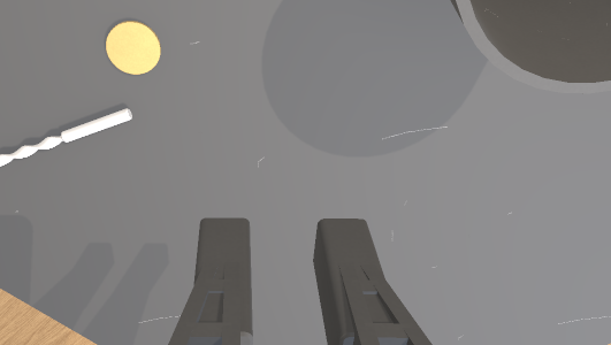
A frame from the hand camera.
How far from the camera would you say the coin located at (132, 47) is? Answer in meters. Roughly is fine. 0.20 m
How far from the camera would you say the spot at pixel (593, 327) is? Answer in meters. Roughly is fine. 0.33 m
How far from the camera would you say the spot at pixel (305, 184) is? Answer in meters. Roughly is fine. 0.25 m
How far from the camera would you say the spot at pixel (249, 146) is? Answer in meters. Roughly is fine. 0.23 m
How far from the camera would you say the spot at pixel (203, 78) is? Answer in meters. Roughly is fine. 0.21 m
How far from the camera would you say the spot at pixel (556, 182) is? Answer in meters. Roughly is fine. 0.26 m
